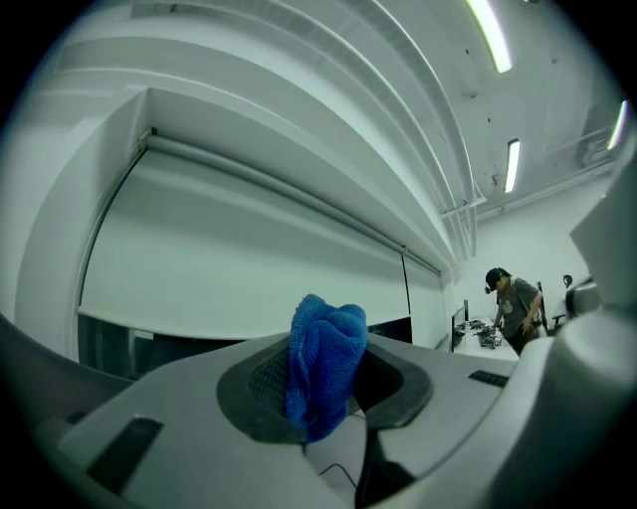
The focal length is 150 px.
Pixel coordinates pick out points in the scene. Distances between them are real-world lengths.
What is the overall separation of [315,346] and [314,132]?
77.7 centimetres

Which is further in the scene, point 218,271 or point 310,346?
point 218,271

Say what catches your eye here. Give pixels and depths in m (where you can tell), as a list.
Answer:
- cloth (325, 365): 0.079 m
- person (515, 309)

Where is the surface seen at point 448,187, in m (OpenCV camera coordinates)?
(0.942, -0.505, 0.851)

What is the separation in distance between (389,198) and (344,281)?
622 millimetres

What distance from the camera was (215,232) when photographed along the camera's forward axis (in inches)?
16.47

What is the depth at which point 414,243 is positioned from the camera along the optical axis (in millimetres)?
1236

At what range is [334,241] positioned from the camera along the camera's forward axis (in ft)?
2.500

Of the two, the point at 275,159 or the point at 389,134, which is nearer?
the point at 275,159

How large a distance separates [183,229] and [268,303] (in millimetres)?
355

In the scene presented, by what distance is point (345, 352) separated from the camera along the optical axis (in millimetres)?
79

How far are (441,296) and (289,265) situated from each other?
2741 millimetres

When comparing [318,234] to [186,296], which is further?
[318,234]

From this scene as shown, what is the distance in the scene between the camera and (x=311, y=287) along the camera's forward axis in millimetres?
592

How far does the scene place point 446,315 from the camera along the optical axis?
1.982 m

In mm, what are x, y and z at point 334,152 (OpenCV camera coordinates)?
(71, -501, 643)

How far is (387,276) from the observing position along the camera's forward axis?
102.0cm

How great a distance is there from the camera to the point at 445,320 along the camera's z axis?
6.461 ft
